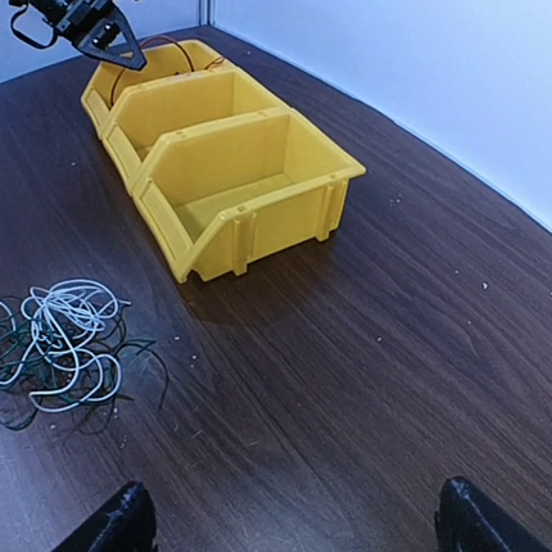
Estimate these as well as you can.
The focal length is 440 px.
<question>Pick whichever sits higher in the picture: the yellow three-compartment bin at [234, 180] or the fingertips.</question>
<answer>the yellow three-compartment bin at [234, 180]</answer>
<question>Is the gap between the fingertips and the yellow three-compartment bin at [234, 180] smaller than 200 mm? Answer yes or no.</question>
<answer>no</answer>
